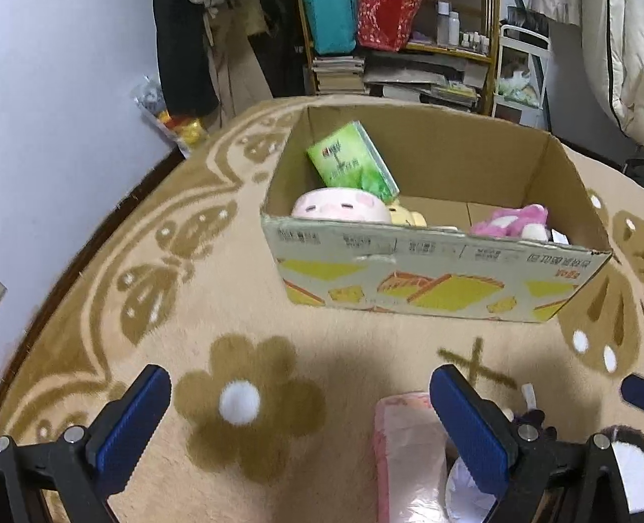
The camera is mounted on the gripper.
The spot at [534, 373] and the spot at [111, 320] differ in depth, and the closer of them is the spot at [534, 373].
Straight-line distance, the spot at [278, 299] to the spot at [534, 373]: 0.238m.
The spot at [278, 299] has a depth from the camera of 0.269m.
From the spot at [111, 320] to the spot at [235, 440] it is 0.199m.
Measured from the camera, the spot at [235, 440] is 0.193m away.
